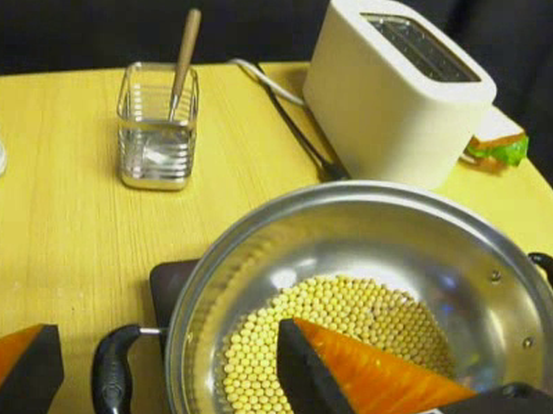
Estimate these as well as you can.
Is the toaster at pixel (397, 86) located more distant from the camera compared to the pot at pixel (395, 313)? Yep
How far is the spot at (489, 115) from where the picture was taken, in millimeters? Roughly 550 mm
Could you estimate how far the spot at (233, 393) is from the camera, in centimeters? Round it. Roughly 26 cm
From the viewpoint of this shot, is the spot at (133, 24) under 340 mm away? Nope
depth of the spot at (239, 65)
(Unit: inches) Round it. Roughly 25 in
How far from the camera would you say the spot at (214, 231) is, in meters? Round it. Roughly 0.43 m
